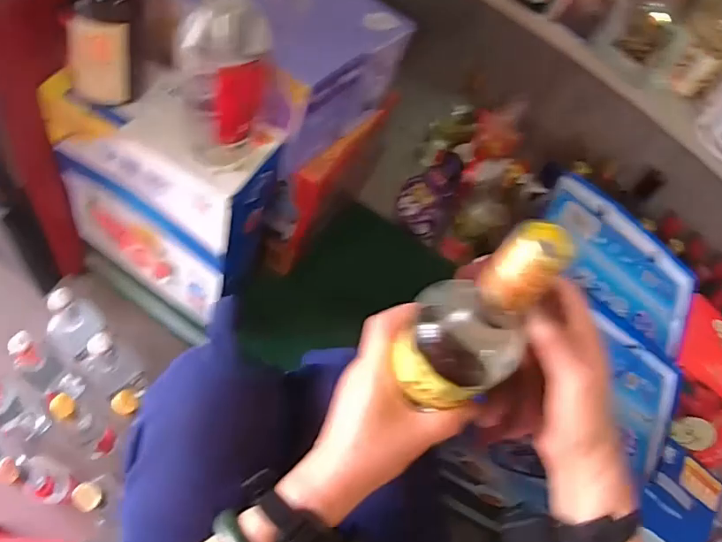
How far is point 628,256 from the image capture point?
2.032ft

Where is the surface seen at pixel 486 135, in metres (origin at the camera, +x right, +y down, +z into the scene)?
(0.215, -0.232, 0.894)

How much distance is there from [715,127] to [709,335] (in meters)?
0.249

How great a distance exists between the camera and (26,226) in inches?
25.24

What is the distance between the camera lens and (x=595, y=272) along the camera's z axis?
0.591m

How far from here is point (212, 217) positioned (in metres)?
0.517

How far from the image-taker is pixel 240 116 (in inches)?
17.54

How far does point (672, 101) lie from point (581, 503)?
47.5cm

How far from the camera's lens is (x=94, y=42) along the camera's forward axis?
418mm

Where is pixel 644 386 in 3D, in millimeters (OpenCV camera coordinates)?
(312, 126, 530)

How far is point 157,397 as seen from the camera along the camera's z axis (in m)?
0.429

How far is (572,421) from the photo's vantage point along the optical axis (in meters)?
0.326

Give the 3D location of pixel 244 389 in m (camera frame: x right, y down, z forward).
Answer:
(-0.095, 0.097, 0.430)

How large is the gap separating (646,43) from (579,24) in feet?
0.262

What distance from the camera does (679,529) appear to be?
0.568 metres
